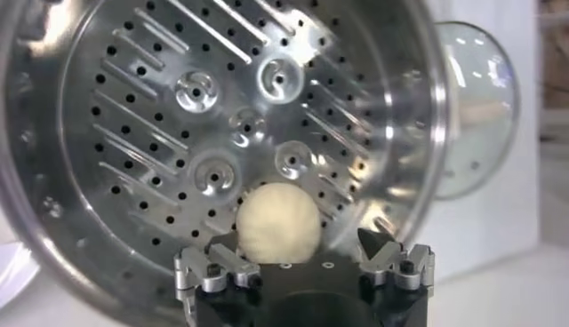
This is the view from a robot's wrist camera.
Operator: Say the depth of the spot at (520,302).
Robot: 0.439 meters
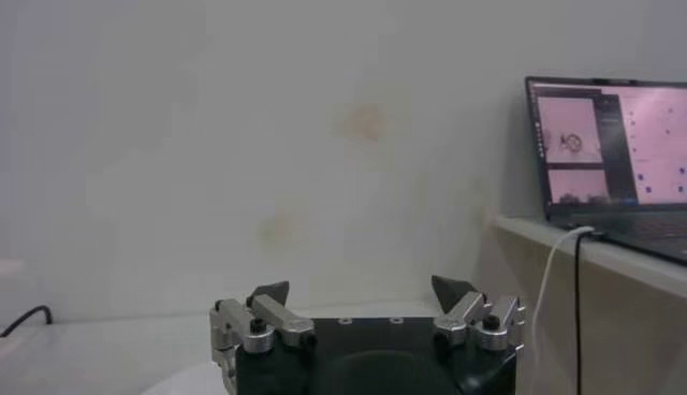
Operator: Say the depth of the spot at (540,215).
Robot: 0.668 meters
